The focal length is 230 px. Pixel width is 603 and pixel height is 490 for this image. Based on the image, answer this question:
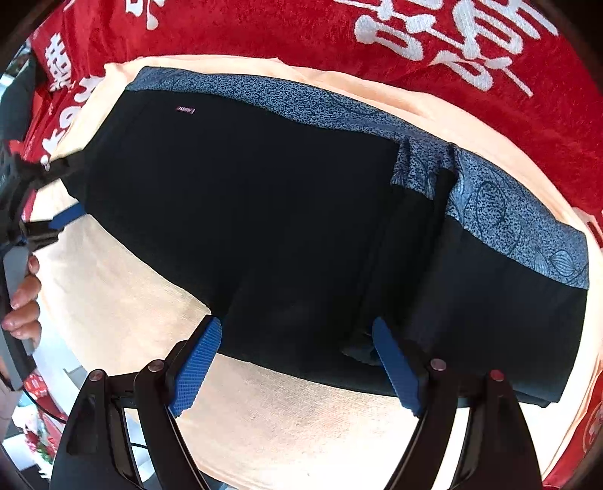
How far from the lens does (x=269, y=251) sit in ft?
0.490

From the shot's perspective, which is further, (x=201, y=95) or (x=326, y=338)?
(x=201, y=95)

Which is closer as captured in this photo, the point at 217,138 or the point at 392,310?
the point at 392,310

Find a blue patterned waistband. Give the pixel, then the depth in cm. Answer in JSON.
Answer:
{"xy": [301, 101], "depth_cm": 16.5}

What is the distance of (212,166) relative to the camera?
0.553 feet

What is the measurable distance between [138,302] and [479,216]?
0.928 ft

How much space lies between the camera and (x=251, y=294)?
0.144m

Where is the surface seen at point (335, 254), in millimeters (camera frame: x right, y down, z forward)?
(22, 0, 142)

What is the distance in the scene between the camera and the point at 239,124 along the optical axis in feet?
0.566

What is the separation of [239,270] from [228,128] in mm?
124

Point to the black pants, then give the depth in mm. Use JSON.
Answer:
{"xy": [286, 210], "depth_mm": 154}

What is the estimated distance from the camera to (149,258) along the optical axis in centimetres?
16.9

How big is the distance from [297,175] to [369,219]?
0.059 m

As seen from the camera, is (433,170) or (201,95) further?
(201,95)

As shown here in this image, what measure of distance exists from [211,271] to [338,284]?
8.7cm

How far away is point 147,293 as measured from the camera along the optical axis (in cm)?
17.0

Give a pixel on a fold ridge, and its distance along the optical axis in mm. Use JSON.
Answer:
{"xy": [399, 241], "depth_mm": 134}

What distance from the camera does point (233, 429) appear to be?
142mm

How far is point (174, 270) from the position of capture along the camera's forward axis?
6.42 inches

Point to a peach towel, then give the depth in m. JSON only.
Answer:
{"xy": [283, 426], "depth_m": 0.138}

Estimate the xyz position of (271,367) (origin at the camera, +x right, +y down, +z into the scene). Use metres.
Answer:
(-0.019, 0.073, 0.138)
